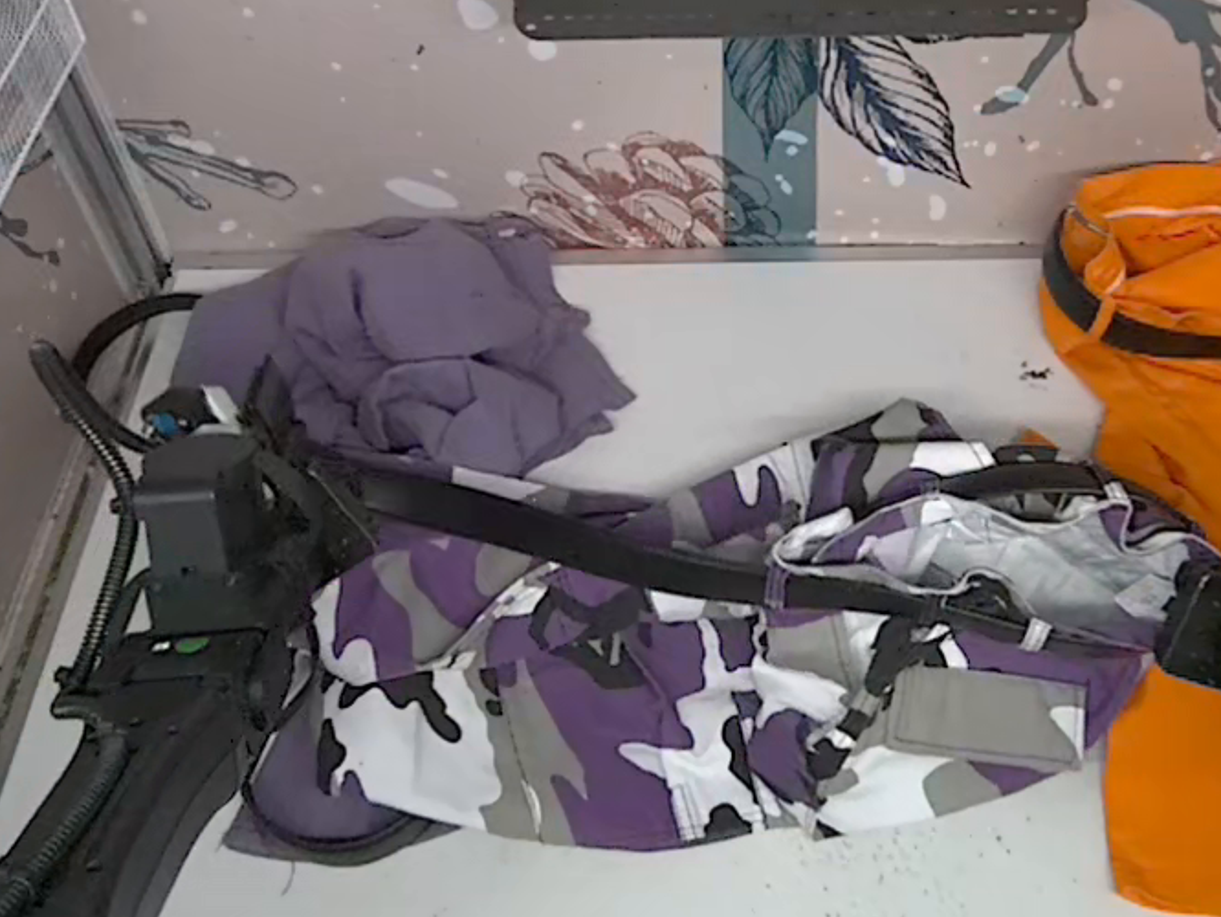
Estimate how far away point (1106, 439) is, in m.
1.09
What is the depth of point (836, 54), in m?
1.13
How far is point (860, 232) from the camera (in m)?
1.26
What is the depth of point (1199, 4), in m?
1.09
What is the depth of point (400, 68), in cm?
113.2
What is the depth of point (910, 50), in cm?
113.2
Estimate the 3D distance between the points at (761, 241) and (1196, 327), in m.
0.41
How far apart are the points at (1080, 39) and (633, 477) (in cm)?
52.4
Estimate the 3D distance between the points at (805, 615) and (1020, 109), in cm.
54.1
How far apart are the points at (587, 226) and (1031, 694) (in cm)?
61.0
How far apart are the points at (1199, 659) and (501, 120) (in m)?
0.73
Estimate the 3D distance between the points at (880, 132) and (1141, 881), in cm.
64.7
